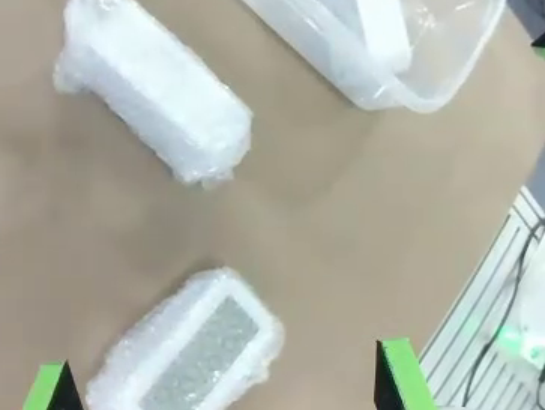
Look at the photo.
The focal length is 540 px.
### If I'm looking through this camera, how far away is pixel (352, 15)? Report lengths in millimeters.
471

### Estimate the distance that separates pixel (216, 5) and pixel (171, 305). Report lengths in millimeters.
275

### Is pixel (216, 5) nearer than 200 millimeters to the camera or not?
no

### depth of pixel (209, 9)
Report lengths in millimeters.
480

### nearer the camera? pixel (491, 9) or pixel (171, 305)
pixel (171, 305)

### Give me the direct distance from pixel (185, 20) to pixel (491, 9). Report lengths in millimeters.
302

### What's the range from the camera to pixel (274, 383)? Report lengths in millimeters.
482

